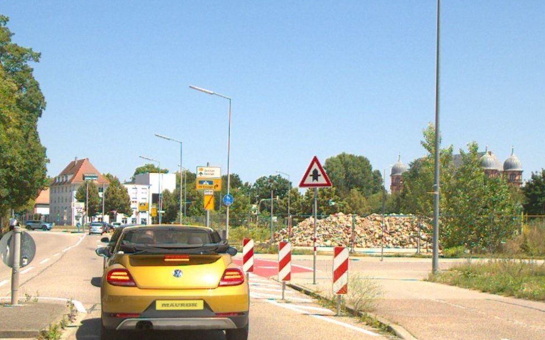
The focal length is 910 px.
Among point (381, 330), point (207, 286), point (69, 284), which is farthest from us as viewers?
point (69, 284)

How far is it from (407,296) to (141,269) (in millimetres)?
8831

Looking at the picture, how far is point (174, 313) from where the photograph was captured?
984cm

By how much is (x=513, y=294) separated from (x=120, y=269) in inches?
413

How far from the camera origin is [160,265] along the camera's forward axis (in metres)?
10.1

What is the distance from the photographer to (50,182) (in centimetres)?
7682

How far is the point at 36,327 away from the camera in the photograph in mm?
11883

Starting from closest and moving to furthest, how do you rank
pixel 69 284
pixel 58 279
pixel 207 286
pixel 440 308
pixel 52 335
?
pixel 207 286
pixel 52 335
pixel 440 308
pixel 69 284
pixel 58 279

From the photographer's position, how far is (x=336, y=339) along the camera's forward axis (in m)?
11.7

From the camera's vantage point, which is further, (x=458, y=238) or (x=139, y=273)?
(x=458, y=238)

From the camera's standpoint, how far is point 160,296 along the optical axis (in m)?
9.87

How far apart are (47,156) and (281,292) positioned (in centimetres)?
4785

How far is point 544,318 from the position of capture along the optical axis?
13684 millimetres

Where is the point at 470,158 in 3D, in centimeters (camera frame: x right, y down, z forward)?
(1007, -56, 4715)

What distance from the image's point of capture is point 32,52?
65825 millimetres

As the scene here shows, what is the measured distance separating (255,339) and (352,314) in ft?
15.5

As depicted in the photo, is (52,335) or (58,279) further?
(58,279)

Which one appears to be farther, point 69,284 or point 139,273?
point 69,284

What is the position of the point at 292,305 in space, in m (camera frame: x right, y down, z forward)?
(0.37, 2.39, 16.86)

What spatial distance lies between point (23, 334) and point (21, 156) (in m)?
53.9

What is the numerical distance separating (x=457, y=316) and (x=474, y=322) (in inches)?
33.3

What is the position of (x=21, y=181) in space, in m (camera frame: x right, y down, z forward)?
(-17.64, 0.74, 63.54)

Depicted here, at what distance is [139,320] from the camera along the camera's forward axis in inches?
387
